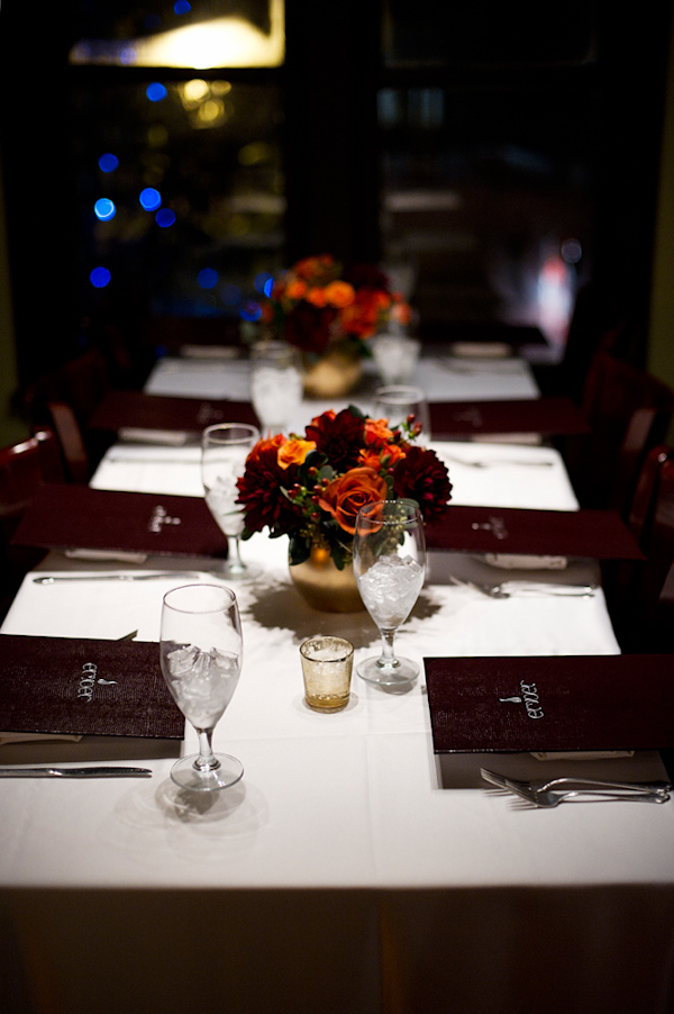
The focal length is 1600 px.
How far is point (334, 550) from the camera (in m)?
1.635
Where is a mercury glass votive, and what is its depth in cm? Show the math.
Location: (327, 672)
Opposite edges: (326, 636), (327, 711)
Size in the image = √((327 − 326)² + (711 − 636)²) = 75 px
True size ≈ 7.0 cm
Distance = focal length × true size ÷ size in the image = 1600 × 7.0 ÷ 75 = 149.3 cm
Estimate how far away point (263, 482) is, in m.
1.639
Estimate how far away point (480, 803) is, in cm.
139.0
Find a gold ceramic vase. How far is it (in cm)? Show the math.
Location: (326, 584)
Opposite edges: (294, 563), (361, 609)
Size in the image = √((361 − 294)² + (609 − 563)²) = 81 px
True size ≈ 8.5 cm
Distance = focal length × true size ÷ size in the image = 1600 × 8.5 ÷ 81 = 167.9 cm
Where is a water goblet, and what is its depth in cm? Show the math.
Location: (202, 675)
Opposite edges: (198, 585), (207, 791)
Size in the image = √((207 − 198)² + (791 − 585)²) = 206 px
True size ≈ 17.8 cm
Distance = focal length × true size ÷ size in the image = 1600 × 17.8 ÷ 206 = 138.3 cm
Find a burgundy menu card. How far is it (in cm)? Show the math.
Location: (118, 523)
Opposite edges: (24, 514), (226, 536)
Size in the image = √((226 − 24)² + (536 − 514)²) = 203 px
True size ≈ 24.0 cm
Distance = focal length × true size ÷ size in the image = 1600 × 24.0 ÷ 203 = 189.2 cm
